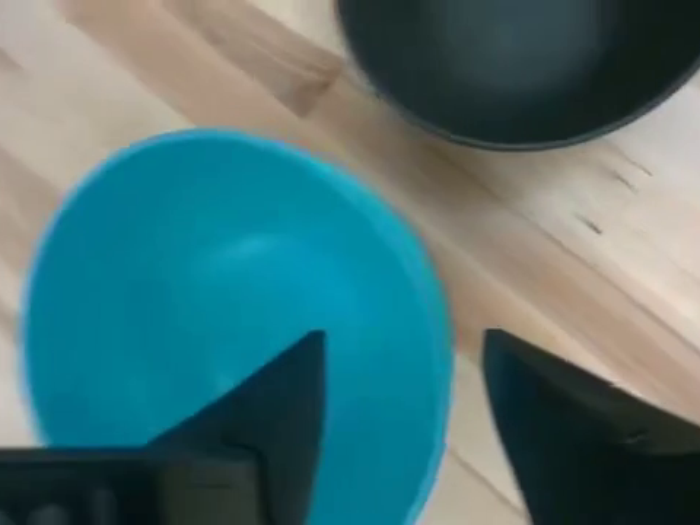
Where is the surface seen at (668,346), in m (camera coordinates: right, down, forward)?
(0.158, 0.041, 0.229)

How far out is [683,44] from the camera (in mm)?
178

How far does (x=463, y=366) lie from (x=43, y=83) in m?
0.315

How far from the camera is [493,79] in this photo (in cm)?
23.2

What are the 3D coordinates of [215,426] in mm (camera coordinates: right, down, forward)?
(-18, 22, 63)

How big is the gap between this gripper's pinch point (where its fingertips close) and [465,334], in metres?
0.152

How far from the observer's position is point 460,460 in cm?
25.4

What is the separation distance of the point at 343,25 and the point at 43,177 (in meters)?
0.237

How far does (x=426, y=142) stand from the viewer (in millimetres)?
253

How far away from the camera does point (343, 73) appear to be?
0.261 metres

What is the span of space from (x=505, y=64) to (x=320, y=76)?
9.9 centimetres

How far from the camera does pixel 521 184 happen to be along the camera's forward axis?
0.795ft

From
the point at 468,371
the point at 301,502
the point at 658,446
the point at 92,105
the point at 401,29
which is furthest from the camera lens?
the point at 92,105

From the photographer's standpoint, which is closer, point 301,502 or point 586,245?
point 301,502

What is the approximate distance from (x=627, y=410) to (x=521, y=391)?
2.1cm

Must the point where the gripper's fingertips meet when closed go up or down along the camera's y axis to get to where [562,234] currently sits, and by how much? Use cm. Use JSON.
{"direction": "up", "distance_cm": 3.4}

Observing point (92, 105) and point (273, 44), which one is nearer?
point (273, 44)

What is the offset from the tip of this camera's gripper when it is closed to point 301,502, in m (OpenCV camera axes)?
(-0.021, 0.022, -0.029)

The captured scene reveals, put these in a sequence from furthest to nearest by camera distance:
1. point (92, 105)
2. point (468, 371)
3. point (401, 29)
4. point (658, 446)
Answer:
point (92, 105), point (468, 371), point (401, 29), point (658, 446)

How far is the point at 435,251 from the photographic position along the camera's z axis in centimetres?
25.3

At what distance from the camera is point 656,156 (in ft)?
0.746

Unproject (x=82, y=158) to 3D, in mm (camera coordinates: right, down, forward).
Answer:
(-170, -66, 302)

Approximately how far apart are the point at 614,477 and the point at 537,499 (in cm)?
2.5

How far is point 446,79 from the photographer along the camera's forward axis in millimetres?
232

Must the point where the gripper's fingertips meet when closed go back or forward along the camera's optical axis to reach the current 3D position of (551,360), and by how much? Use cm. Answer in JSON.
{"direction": "back", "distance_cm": 2.4}

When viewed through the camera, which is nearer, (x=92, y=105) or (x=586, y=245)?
(x=586, y=245)

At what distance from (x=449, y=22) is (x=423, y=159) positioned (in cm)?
6.8
